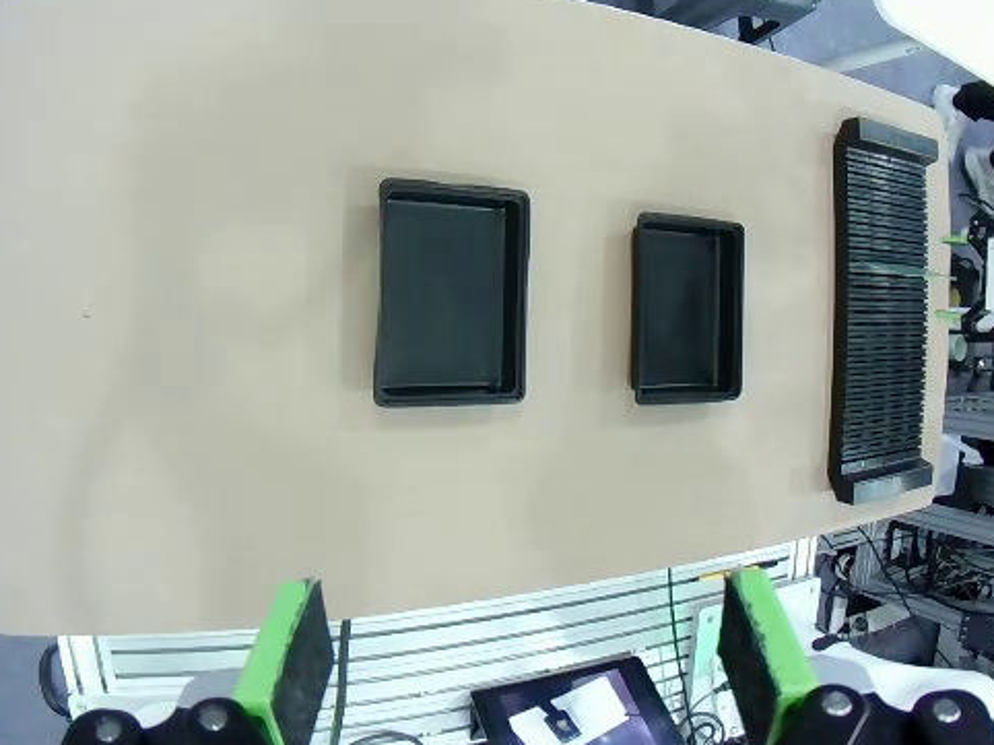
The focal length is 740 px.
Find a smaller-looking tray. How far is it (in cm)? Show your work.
Position in the image: (685, 343)
Edge pixels: (685, 402), (689, 218)
Size in pixels = sqrt((689 - 685)**2 + (402 - 218)**2) = 184 px
Physical size ~ 18.8 cm
Distance from the camera = focal length * physical size / size in pixels = 740 * 18.8 / 184 = 75.6 cm
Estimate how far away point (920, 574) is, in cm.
199.2
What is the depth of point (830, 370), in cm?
87.7
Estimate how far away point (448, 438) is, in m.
0.670
